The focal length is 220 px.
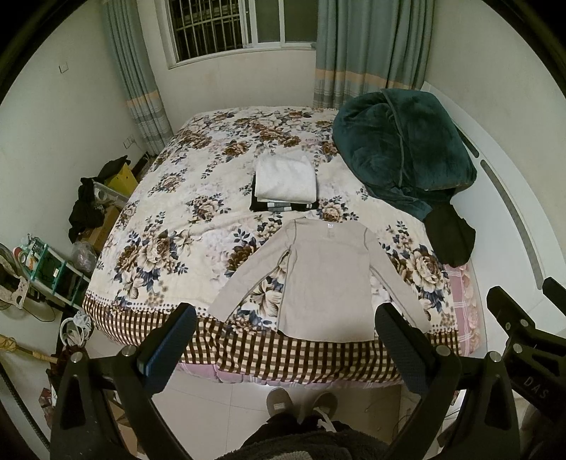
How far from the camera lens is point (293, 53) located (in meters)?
1.131

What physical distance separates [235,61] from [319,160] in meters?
1.131

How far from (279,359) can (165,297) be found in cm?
43.2

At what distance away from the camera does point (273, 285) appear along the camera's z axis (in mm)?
672

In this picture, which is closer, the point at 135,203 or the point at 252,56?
the point at 135,203

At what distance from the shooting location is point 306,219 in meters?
0.807

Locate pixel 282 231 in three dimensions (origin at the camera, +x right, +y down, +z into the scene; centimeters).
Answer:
(0.0, -2.6, 77.9)

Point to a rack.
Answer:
(52, 262)

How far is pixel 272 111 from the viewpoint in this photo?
129.9cm

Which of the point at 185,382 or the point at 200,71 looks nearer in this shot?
the point at 185,382

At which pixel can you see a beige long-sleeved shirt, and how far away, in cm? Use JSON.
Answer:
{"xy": [321, 279], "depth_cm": 67.6}

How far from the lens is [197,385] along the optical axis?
3.357 feet

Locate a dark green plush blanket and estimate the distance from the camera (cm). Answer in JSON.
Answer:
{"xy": [400, 144], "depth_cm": 81.8}

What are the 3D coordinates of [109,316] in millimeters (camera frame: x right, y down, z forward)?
(-664, 297, 598)

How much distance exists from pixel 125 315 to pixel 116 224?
0.496 meters

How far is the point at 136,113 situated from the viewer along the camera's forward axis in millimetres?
1433

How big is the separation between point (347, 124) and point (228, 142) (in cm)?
65.7

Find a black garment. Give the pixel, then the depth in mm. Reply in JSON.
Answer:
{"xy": [449, 237], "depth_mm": 712}

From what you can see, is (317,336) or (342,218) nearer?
(317,336)

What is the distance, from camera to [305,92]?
1380mm

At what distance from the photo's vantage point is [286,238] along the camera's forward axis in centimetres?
76.5
